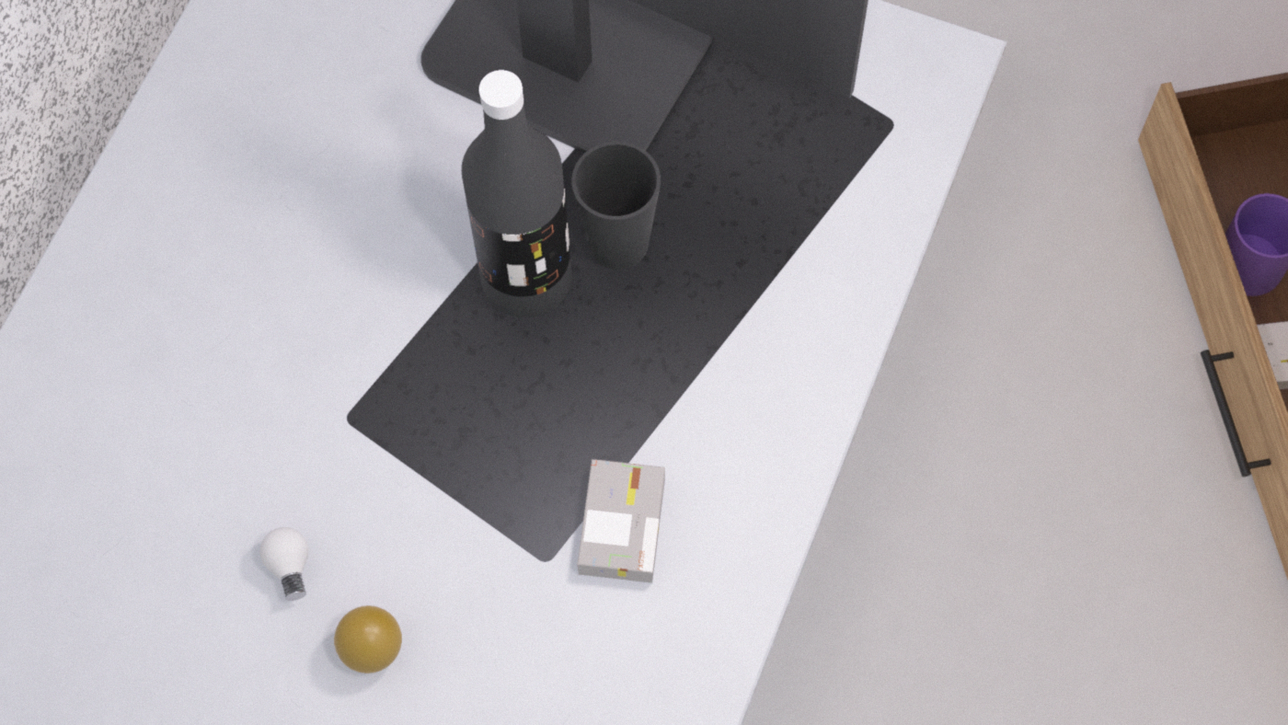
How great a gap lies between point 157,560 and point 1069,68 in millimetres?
1428

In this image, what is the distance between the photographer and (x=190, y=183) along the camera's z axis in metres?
1.784

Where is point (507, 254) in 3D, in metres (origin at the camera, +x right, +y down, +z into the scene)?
(-0.106, -0.084, 1.625)

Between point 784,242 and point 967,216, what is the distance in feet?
2.705

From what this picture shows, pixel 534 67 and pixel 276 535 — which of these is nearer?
pixel 276 535

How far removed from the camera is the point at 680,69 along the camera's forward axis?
5.949ft

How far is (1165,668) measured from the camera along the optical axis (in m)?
2.305

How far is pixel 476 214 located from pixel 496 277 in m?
0.095

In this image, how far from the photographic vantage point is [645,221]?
1.670 metres

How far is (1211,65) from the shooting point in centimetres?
261.2

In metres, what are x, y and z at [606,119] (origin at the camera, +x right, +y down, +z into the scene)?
(-0.032, -0.209, 1.794)

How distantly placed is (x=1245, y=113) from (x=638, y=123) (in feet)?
3.425

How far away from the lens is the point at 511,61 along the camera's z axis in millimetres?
1818

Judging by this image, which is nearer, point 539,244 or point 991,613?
point 539,244

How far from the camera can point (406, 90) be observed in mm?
1819

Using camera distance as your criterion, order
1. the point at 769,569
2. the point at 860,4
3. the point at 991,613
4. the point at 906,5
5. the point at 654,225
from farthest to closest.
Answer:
the point at 906,5, the point at 991,613, the point at 654,225, the point at 769,569, the point at 860,4

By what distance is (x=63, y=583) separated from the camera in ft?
5.389
